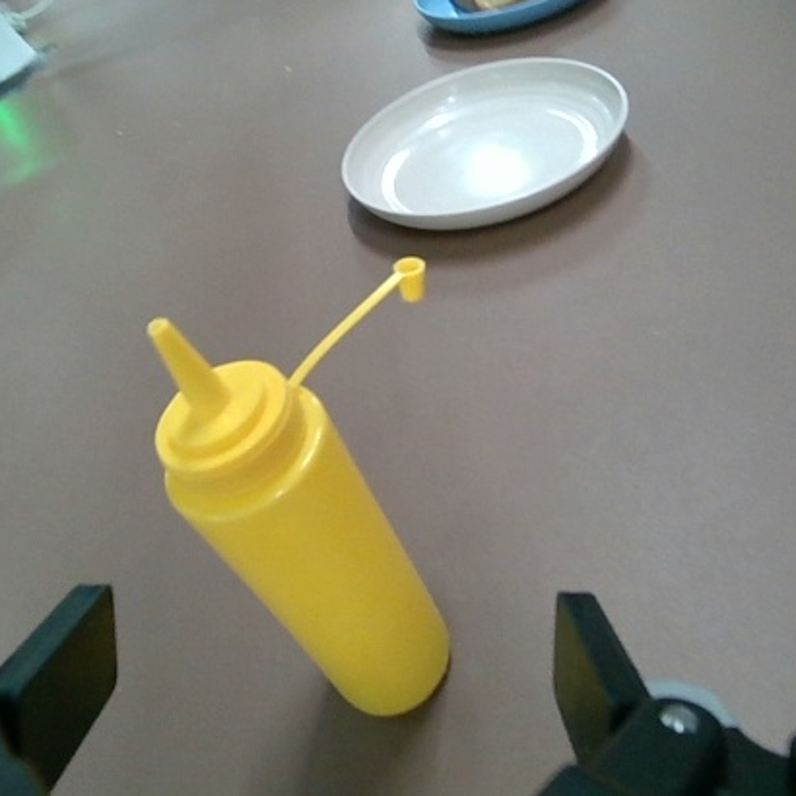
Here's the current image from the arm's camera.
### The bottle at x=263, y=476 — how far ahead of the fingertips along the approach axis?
~1.0 in.

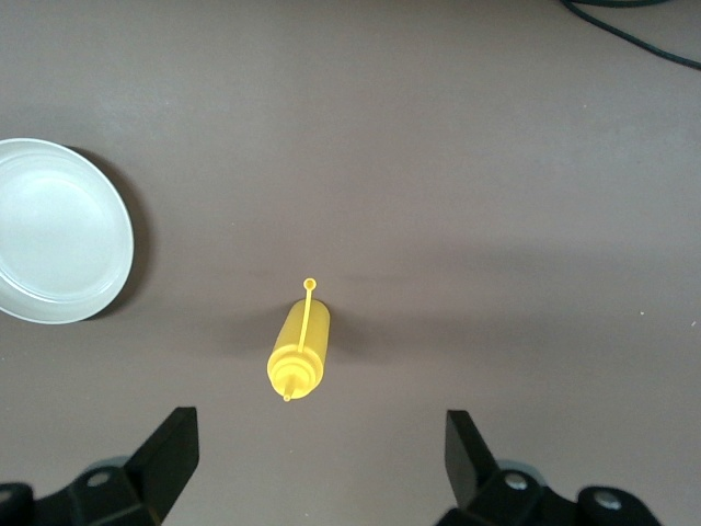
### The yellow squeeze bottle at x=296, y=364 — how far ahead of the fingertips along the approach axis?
~6.9 in.

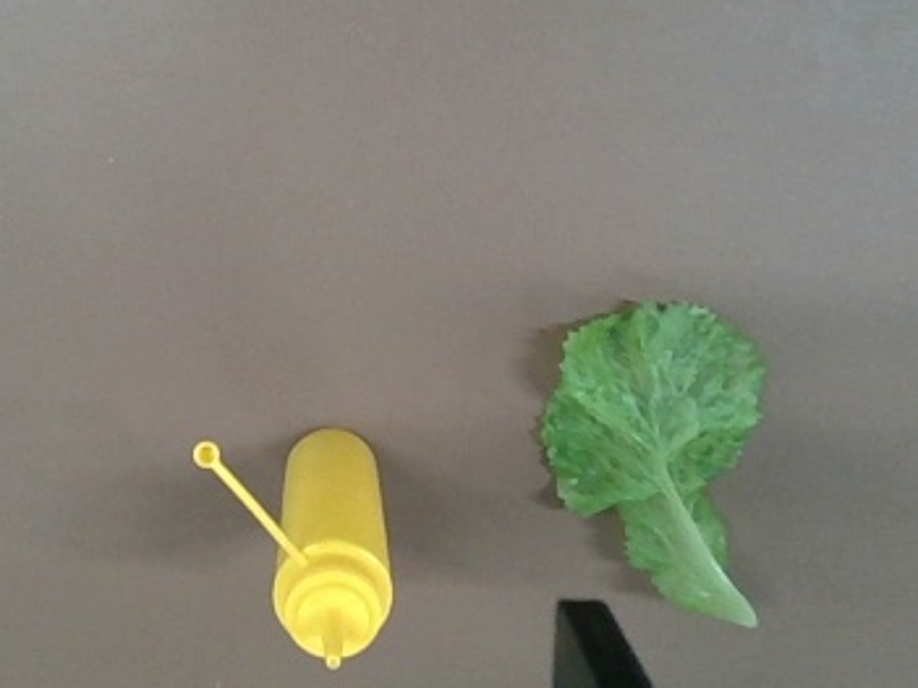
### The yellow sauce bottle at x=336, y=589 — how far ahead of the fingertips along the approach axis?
~8.4 in.

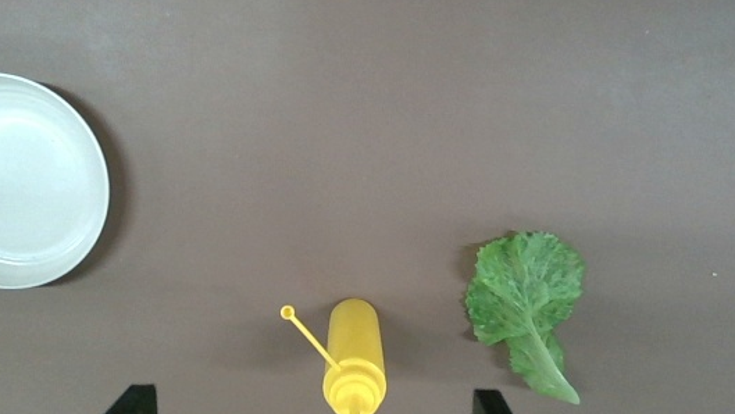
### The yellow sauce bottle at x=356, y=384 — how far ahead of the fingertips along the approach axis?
~8.4 in.

